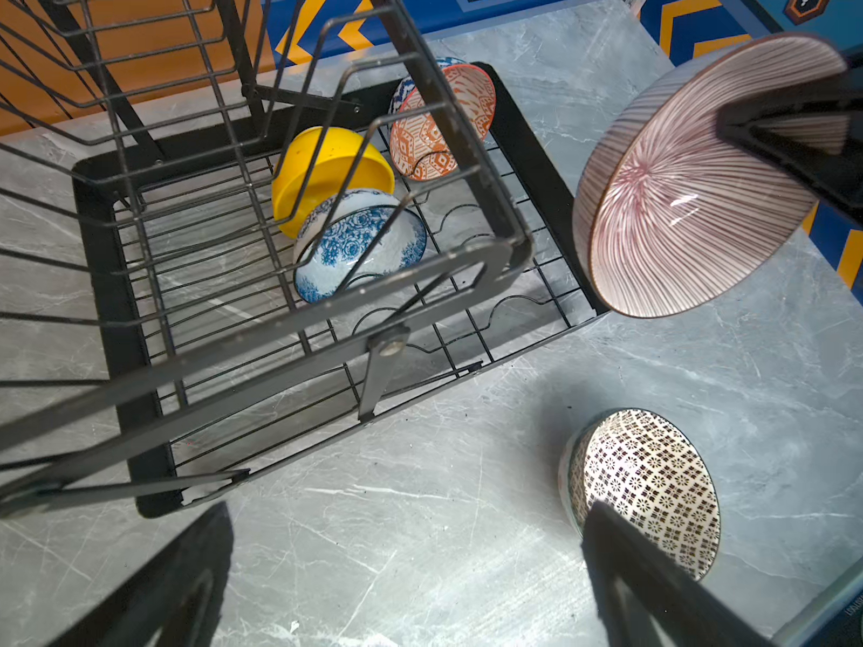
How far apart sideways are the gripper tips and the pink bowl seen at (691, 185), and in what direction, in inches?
6.3 inches to the right

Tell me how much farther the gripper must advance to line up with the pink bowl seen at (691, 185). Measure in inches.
approx. 5.8 inches

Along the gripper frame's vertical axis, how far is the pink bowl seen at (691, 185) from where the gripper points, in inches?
2.3 inches up

